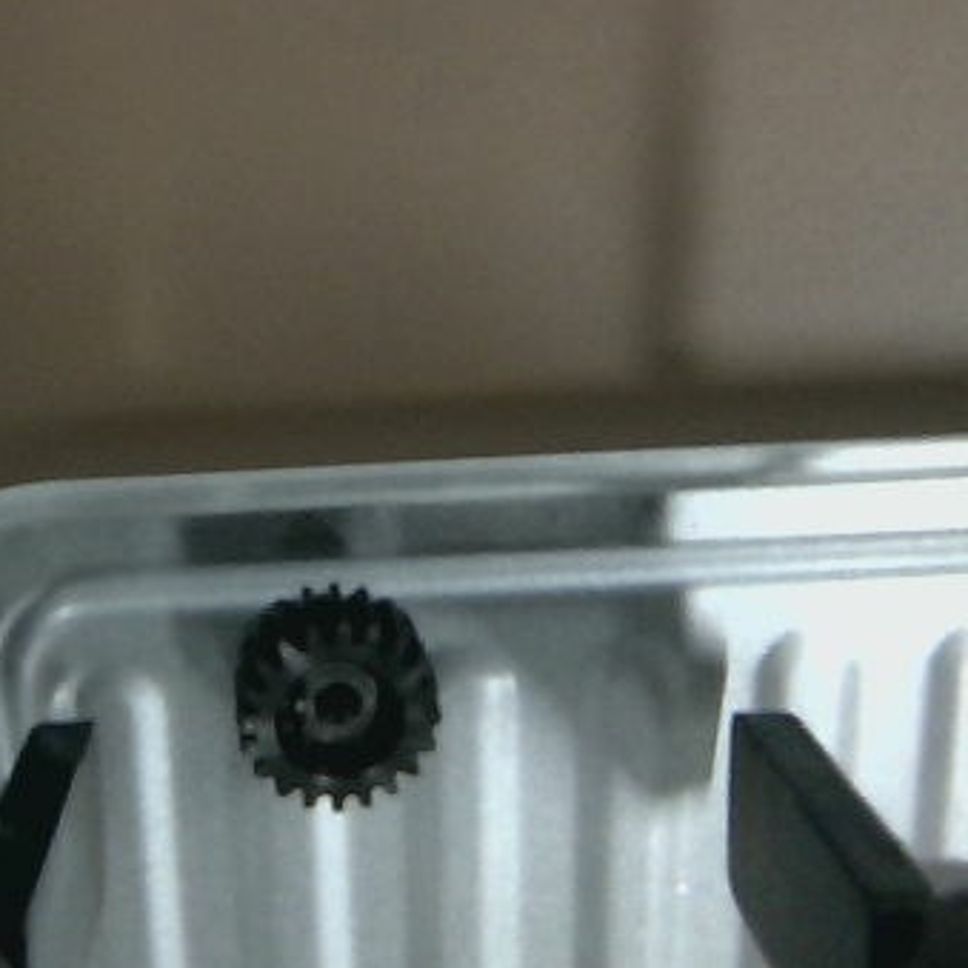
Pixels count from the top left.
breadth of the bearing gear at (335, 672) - 0.021m
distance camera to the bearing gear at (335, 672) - 0.139m
